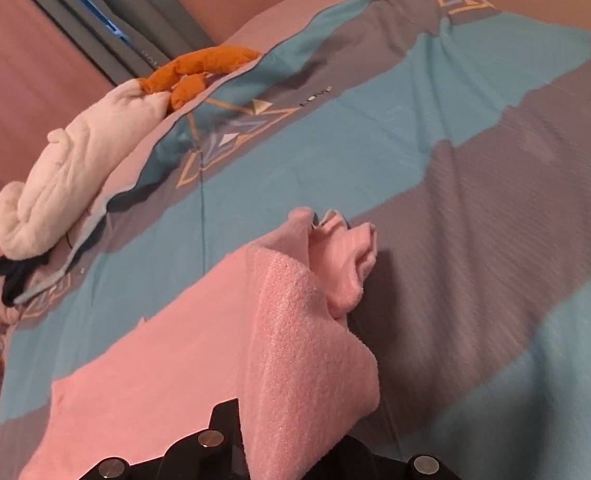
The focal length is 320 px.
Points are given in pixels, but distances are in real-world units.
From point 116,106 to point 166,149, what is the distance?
23.1 cm

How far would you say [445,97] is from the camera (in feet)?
0.972

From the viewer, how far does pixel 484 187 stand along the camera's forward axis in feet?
0.683

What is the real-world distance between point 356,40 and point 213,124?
30.3 centimetres

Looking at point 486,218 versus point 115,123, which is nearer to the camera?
point 486,218

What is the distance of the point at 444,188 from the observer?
0.695ft

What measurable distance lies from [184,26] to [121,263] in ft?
3.656

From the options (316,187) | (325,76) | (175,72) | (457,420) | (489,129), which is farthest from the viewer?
(175,72)

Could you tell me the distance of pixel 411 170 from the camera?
25.9 cm

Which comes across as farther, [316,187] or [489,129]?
[316,187]

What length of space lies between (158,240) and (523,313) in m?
0.437

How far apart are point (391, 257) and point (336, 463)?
0.164 meters

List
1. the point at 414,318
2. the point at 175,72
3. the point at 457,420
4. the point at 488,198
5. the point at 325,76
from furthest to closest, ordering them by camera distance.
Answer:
the point at 175,72, the point at 325,76, the point at 488,198, the point at 414,318, the point at 457,420

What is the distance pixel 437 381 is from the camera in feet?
0.468

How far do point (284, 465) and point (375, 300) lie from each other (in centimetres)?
15.1

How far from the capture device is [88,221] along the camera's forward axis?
61.3 cm

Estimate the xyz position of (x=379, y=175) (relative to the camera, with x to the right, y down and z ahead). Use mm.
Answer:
(75, -59, 277)

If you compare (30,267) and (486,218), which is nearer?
(486,218)

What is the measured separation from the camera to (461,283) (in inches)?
6.52

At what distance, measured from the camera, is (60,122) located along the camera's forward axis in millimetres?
1106

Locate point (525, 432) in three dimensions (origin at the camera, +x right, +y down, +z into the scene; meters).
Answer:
(0.111, 0.082, 0.101)

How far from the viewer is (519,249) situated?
16.4cm

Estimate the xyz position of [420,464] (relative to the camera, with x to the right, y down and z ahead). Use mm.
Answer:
(33, 53, 61)
